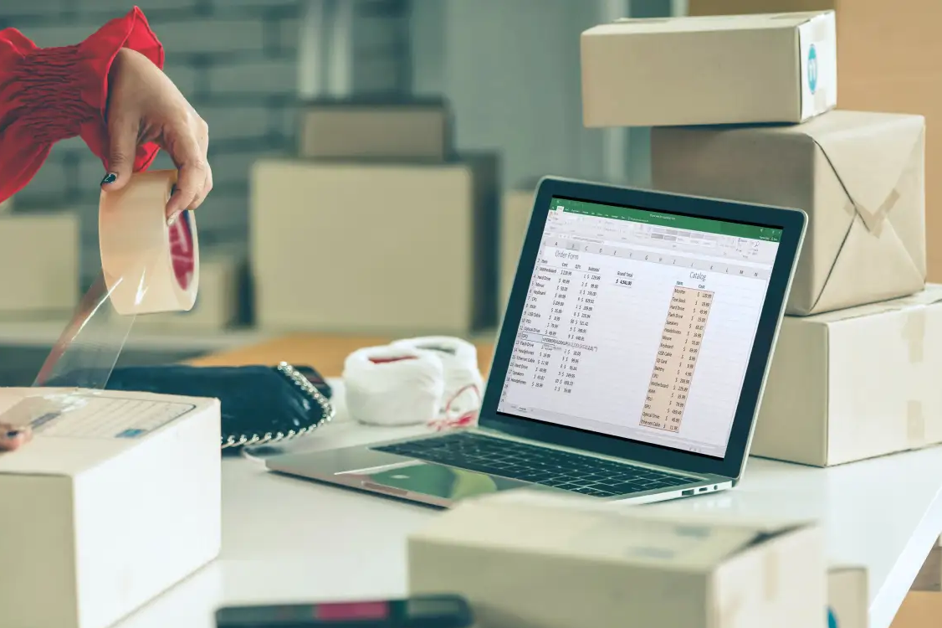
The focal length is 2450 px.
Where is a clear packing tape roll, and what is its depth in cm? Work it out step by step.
Pixel: (127, 280)
Opposite edges: (71, 386), (174, 172)
Size in the image = √((174 - 71)² + (386 - 172)²) = 237 px
Real size ≈ 16.3 cm
Distance from the camera = focal length · real size / size in the image = 2450 · 16.3 / 237 = 168.5 cm
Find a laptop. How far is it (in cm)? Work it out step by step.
Pixel: (608, 355)
Opposite edges: (391, 496), (803, 226)
Size in the image = √((803 - 391)² + (496 - 226)²) = 493 px
Real size ≈ 35.4 cm
Distance from the camera = focal length · real size / size in the image = 2450 · 35.4 / 493 = 175.9 cm
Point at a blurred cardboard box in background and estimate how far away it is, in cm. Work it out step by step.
Pixel: (821, 184)
Opposite edges: (655, 128), (923, 241)
Size in the image = √((923 - 655)² + (241 - 128)²) = 291 px
Real size ≈ 21.2 cm
Distance from the camera = focal length · real size / size in the image = 2450 · 21.2 / 291 = 178.5 cm
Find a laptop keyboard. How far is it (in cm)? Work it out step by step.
Pixel: (536, 464)
Opposite edges: (374, 446), (688, 481)
Size in the image = √((688 - 374)² + (481 - 446)²) = 316 px
Real size ≈ 22.5 cm
Distance from the camera = focal length · real size / size in the image = 2450 · 22.5 / 316 = 174.4 cm
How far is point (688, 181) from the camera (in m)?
1.821
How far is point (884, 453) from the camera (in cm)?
177.9
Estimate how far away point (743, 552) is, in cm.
124.3
